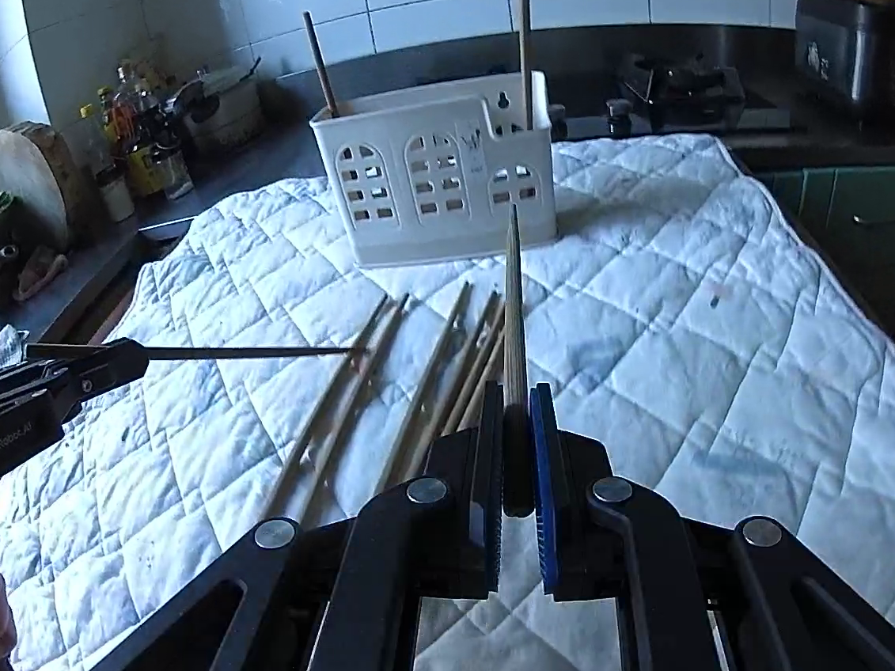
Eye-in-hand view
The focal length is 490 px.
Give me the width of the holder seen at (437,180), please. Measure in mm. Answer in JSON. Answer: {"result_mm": 189}
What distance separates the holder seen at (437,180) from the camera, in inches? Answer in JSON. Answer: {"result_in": 15.4}
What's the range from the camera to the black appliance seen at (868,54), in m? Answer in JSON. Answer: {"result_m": 0.616}
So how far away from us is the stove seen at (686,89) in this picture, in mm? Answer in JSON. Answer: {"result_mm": 821}
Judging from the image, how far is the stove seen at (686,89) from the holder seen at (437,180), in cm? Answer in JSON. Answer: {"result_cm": 63.8}
